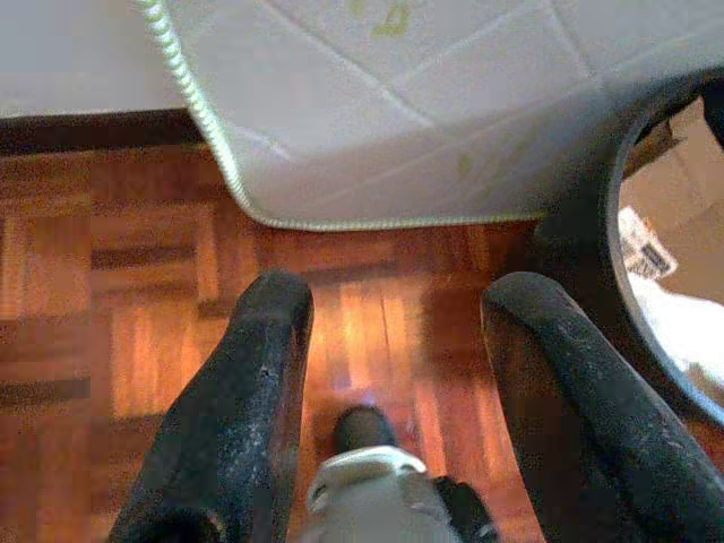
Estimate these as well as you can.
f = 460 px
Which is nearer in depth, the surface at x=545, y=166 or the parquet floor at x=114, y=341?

surface at x=545, y=166

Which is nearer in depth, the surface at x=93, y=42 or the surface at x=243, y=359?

surface at x=243, y=359

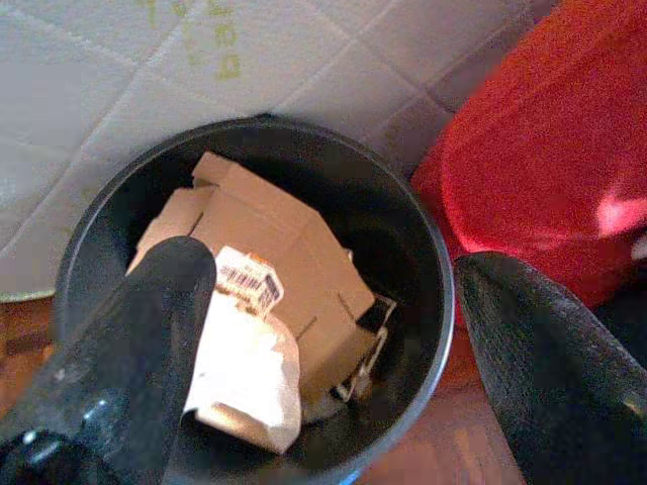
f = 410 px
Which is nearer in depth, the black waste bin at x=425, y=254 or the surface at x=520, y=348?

surface at x=520, y=348

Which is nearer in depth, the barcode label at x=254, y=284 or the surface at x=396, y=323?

surface at x=396, y=323

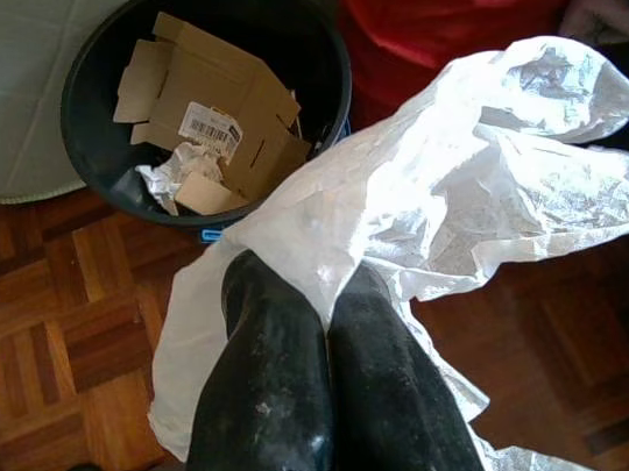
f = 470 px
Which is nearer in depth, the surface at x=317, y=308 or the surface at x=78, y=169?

surface at x=317, y=308

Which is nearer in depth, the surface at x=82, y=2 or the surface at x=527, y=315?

surface at x=82, y=2

